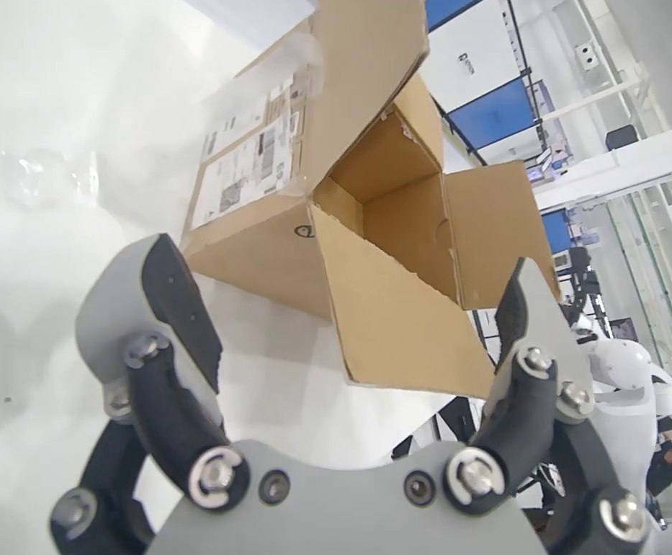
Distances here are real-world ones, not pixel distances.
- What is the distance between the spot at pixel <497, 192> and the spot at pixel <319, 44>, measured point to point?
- roughly 13.3 in
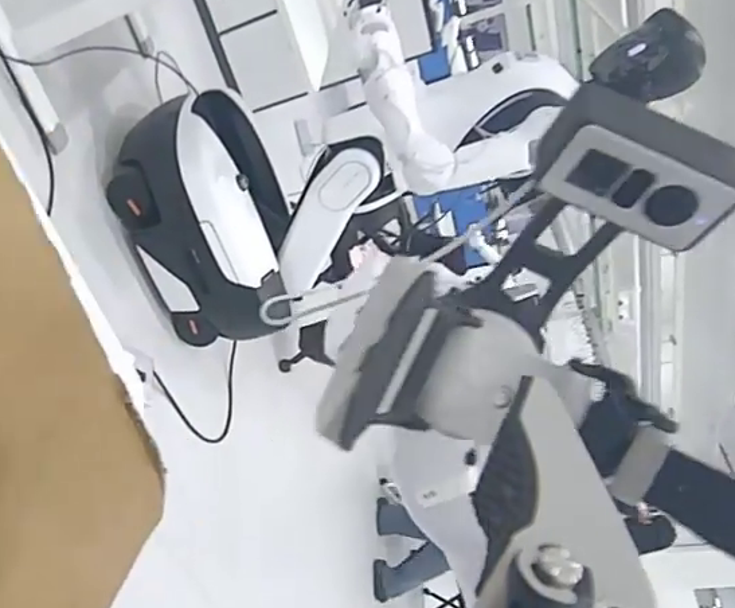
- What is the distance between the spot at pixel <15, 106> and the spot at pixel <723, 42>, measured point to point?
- roughly 254.4 in
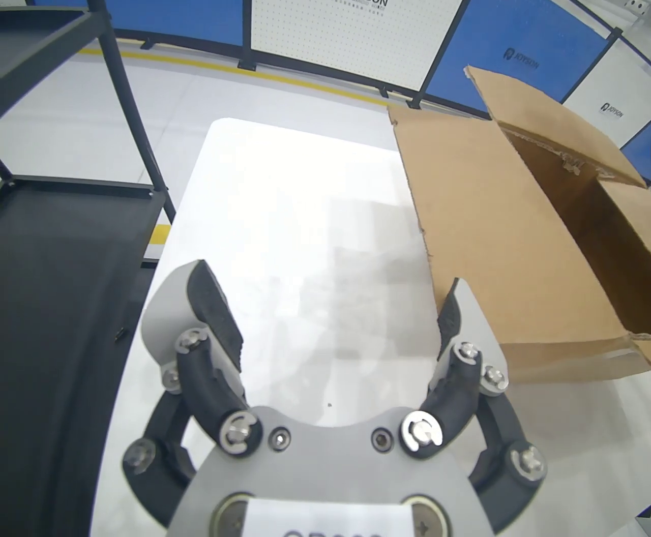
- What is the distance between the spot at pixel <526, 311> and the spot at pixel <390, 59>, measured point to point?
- roughly 102.0 in
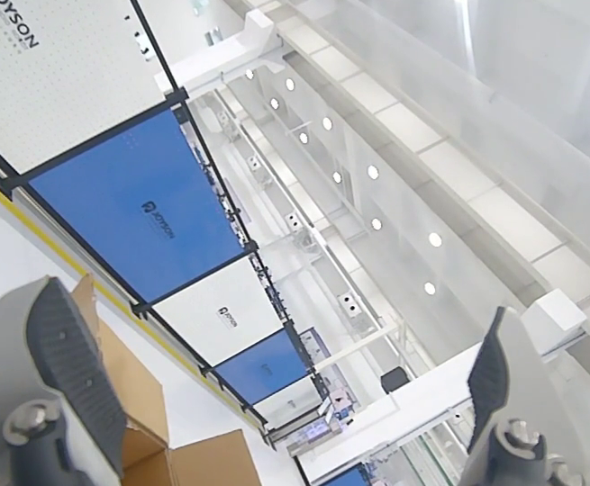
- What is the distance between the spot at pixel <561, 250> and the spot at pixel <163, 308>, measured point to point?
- roughly 189.2 in
